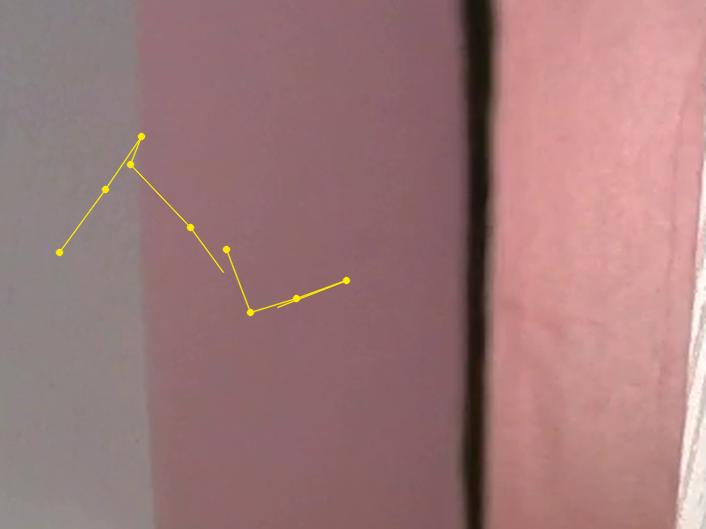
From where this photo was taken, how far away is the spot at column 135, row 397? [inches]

6.3in

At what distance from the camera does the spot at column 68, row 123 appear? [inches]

6.2in

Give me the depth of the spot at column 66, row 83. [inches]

6.1in

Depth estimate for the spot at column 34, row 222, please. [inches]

6.2in

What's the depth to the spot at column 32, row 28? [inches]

6.1in

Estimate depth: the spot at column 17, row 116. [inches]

6.1in

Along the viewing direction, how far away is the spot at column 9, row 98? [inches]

6.1in

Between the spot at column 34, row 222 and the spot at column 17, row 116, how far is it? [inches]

0.8in

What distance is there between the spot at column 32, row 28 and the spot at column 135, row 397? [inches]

2.8in

